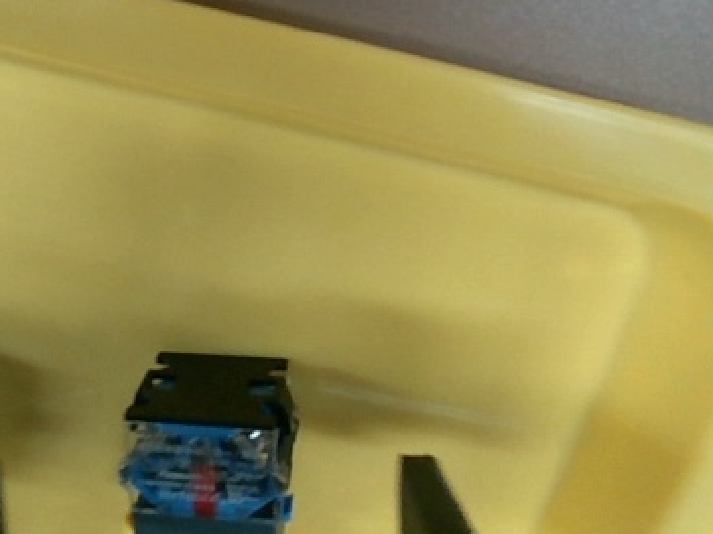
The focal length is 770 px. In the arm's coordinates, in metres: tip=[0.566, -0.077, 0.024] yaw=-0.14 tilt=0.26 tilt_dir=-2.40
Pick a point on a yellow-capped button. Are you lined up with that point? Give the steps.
Yellow-capped button: pixel (209, 491)
Going straight down, the gripper lands at: (200, 485)
Error right in the picture ~ 0.003 m
Error up in the picture ~ 0.000 m
Picture right, in the arm's axes = (cos(yaw), sin(yaw)) = (cos(-0.14), sin(-0.14)) = (0.990, -0.140)
Picture up, in the arm's axes = (-sin(yaw), cos(yaw)) = (0.140, 0.990)
Move = error right * picture right + error up * picture up = 0.003 * (0.990, -0.140) + 0.000 * (0.140, 0.990) = (0.003, 0.000) m
Target = tip + move = (0.566, -0.077) + (0.003, 0.000) = (0.569, -0.077) m
Length of the move = sqrt(0.003**2 + 0.000**2) = 0.003 m
Lined up (within 0.02 m)? 0.003 < 0.02, so yes
